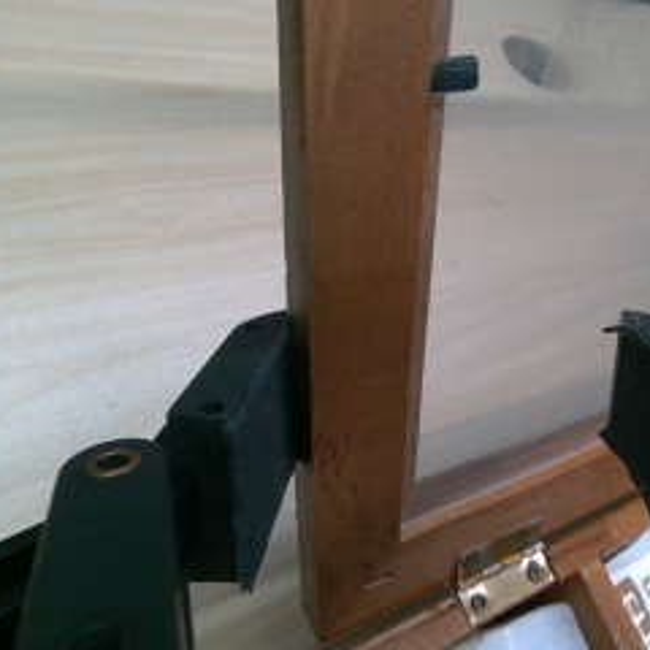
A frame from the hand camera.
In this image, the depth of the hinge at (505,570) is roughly 12.9 cm.
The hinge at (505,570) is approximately 1.3 cm in width.
